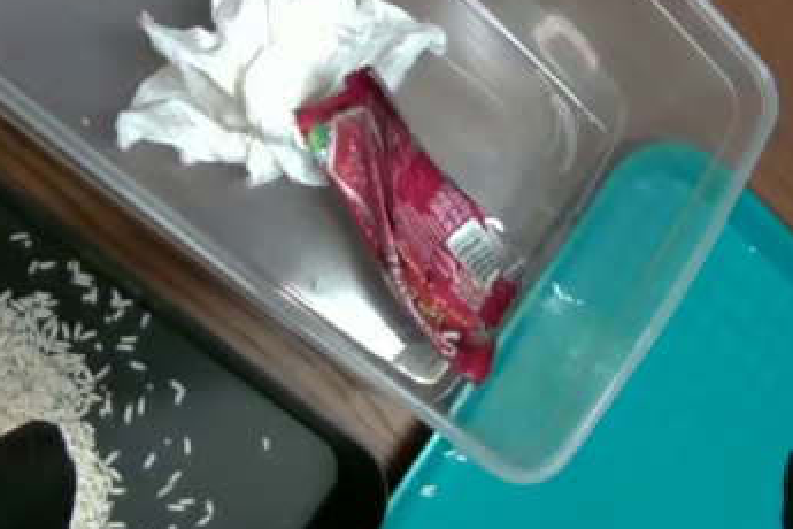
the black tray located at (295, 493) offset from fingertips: left by 6 cm, then down by 18 cm, then forward by 16 cm
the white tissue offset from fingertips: left by 5 cm, then up by 1 cm, then forward by 20 cm
